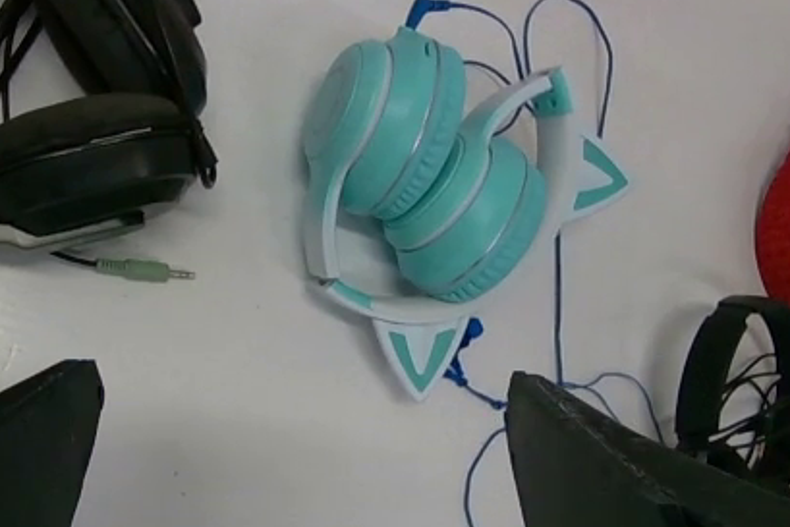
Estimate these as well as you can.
To keep a napkin apart from the headphones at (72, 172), which side of the photo, left or right, should it be placed on?
Answer: Right.
In a left-right flipped copy of this image, is the gripper to the left or right of the headphones?
Answer: Left.
